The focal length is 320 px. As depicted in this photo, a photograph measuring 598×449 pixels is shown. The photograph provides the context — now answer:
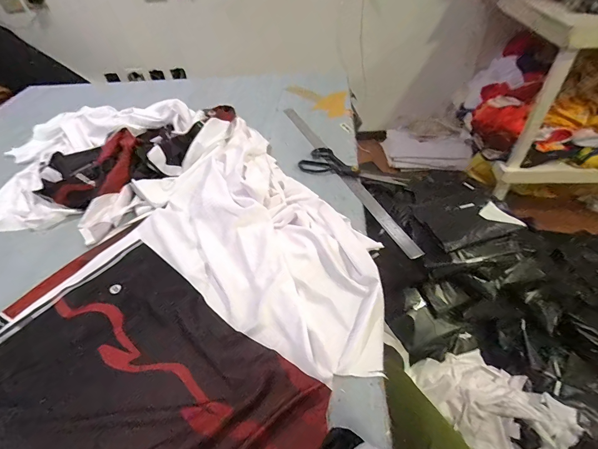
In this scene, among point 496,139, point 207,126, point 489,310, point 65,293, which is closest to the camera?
point 65,293

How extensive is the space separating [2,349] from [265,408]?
407mm

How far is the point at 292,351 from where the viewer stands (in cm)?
44.8

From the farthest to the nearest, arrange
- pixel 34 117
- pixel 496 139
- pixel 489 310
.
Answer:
pixel 496 139 > pixel 34 117 > pixel 489 310

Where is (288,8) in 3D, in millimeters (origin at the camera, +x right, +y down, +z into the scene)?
(-56, -1121, 1656)

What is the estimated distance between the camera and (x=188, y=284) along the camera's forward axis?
53.8 cm

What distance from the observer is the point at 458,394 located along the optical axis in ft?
2.94

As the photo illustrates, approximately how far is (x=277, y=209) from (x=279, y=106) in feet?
1.71

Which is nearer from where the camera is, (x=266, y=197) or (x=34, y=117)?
(x=266, y=197)

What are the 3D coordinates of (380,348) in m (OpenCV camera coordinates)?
(0.115, 0.175, 0.448)

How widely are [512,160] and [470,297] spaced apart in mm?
675

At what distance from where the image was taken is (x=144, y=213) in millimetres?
676

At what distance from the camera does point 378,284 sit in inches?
19.80

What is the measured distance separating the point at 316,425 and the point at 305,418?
0.048 feet

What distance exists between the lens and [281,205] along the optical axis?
0.64 m

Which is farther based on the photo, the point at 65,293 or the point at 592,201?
the point at 592,201

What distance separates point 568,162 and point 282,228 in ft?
3.76

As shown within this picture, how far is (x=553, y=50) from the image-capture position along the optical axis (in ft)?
3.32

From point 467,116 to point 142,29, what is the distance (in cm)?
182.8

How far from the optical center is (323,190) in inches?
27.17

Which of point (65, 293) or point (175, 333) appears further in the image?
point (65, 293)

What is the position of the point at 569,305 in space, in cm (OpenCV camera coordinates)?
(85.4, 25.5, 100.8)

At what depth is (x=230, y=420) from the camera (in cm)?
39.0
